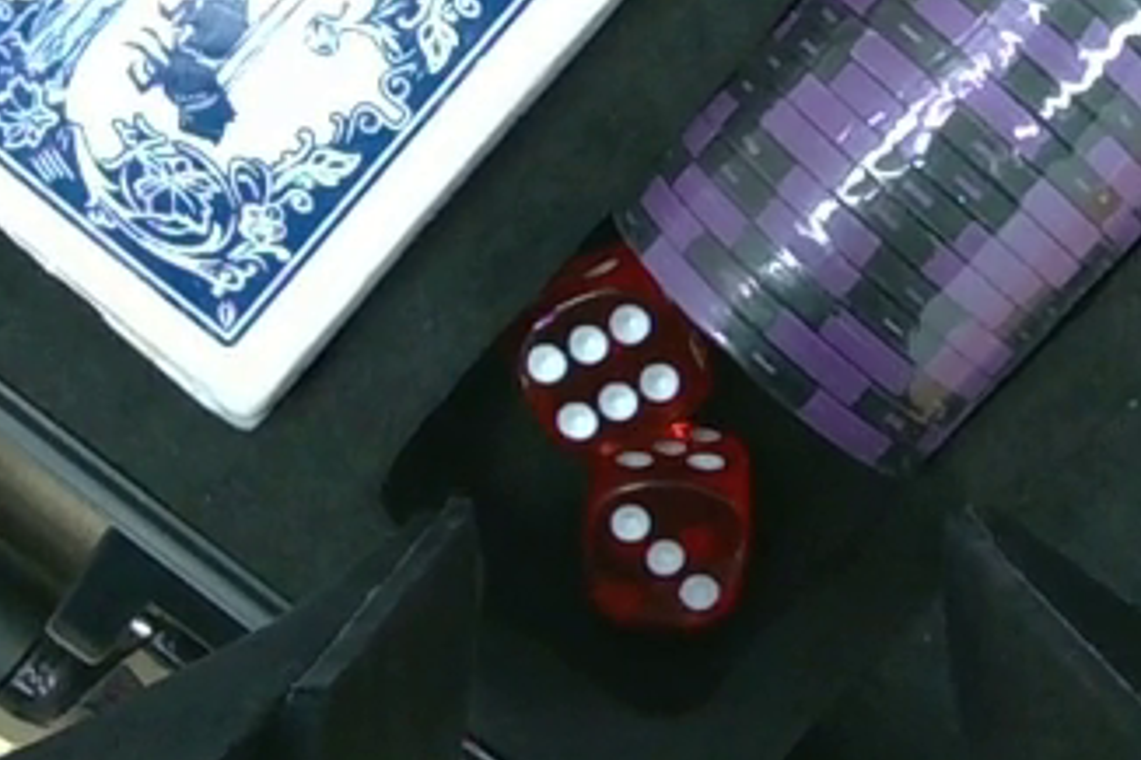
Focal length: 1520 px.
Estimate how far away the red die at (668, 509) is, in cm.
16.6
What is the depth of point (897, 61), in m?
0.13
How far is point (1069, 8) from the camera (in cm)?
13.0
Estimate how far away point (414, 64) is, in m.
0.14
